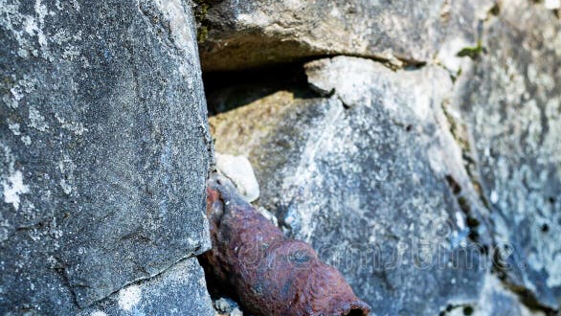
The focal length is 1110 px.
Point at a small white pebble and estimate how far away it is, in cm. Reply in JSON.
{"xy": [239, 174], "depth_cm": 82.8}
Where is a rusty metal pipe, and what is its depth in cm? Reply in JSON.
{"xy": [277, 274], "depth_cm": 76.2}
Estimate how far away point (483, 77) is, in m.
1.013
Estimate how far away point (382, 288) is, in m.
0.907
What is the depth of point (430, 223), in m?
0.952
